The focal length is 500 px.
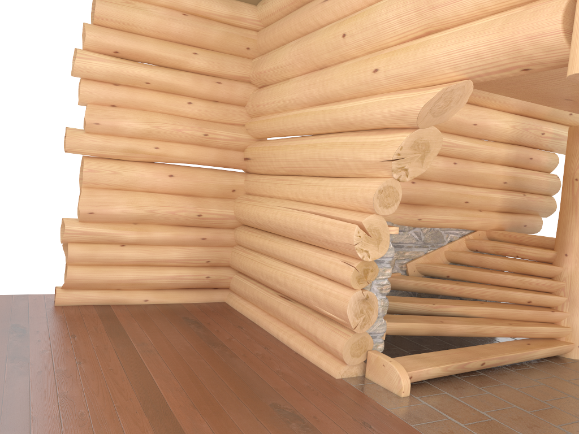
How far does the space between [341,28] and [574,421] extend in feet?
14.1

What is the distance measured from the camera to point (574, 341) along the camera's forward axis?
6.26 meters

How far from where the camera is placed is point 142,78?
6578 millimetres

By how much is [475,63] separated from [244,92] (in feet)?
13.7

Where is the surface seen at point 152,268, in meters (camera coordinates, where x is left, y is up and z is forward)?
(1.92, -0.72, 7.06)

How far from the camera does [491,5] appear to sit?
3.61 meters

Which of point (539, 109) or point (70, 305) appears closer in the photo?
point (70, 305)

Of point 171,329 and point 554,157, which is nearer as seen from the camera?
point 171,329

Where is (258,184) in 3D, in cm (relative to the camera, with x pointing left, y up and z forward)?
(44, 46, 708)

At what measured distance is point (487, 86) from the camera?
17.1 feet

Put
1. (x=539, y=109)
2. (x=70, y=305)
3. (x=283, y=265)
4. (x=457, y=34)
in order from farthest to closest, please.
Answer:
1. (x=539, y=109)
2. (x=70, y=305)
3. (x=283, y=265)
4. (x=457, y=34)

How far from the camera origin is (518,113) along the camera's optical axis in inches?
295

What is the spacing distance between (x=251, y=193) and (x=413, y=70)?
365cm

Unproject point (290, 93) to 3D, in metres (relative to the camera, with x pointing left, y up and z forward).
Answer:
(-0.02, 1.51, 6.12)

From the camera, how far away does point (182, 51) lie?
681 cm

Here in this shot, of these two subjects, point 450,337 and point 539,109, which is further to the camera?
point 539,109

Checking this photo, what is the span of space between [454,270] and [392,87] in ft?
10.3

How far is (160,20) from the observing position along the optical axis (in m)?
6.62

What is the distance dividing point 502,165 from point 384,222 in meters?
3.55

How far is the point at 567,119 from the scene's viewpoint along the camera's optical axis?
7891 mm

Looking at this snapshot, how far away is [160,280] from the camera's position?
23.1 feet

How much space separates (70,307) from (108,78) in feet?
9.82

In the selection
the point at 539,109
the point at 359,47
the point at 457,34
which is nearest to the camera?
the point at 457,34
